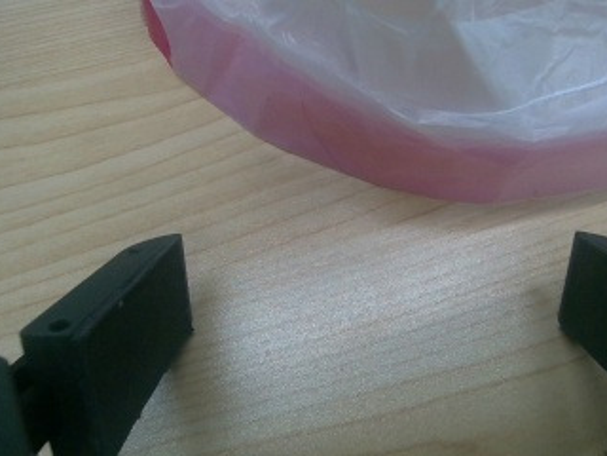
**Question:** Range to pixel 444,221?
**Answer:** Measured from the camera, pixel 444,221 is 11.3 centimeters away.

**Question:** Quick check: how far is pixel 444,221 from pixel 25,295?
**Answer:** Measured point to point, pixel 444,221 and pixel 25,295 are 11.3 centimeters apart.

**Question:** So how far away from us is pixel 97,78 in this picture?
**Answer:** Pixel 97,78 appears at a camera distance of 14.5 centimeters.

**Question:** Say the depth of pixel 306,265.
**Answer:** The camera depth at pixel 306,265 is 11.0 centimeters.

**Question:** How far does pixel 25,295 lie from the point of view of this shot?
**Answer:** The depth of pixel 25,295 is 11.1 centimeters.

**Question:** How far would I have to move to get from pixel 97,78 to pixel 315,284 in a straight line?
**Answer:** The segment joining pixel 97,78 and pixel 315,284 has a length of 10.5 centimeters.

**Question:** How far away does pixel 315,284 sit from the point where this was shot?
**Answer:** From where the picture was taken, pixel 315,284 is about 10.7 centimeters away.

